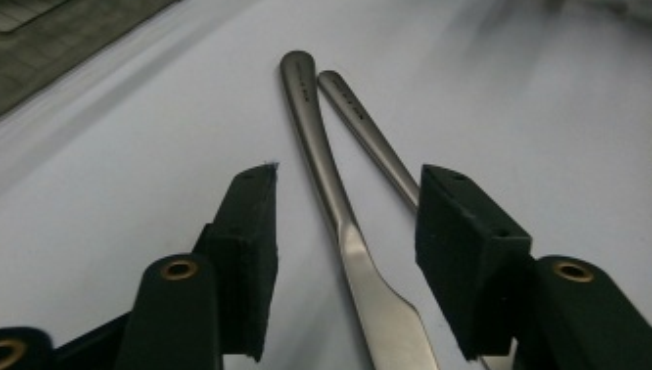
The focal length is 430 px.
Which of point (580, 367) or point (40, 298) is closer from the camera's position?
point (580, 367)

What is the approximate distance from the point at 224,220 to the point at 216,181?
97 mm

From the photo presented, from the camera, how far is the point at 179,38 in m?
0.22

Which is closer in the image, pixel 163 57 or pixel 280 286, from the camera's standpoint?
pixel 280 286

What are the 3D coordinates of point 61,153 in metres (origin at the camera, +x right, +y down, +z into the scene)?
(-0.106, -0.013, 0.166)

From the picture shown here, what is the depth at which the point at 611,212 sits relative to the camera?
0.626 ft

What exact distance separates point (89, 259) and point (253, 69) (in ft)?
0.39

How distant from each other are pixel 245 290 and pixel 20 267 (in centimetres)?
10.9

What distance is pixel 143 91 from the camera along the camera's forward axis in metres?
0.19

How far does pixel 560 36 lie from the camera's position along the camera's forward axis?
0.890 ft

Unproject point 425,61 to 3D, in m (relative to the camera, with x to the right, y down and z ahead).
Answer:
(0.055, -0.069, 0.236)

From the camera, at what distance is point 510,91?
0.757ft

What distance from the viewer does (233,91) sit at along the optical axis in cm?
20.0

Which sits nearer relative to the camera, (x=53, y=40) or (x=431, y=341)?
(x=431, y=341)

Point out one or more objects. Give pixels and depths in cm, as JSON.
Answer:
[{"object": "knife", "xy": [357, 261], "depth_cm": 15.6}, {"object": "fork handle", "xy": [371, 139], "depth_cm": 18.9}]

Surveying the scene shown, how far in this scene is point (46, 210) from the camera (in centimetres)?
15.1

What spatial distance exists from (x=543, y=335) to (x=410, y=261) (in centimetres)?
9.5

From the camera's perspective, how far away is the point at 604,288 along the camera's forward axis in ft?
0.21
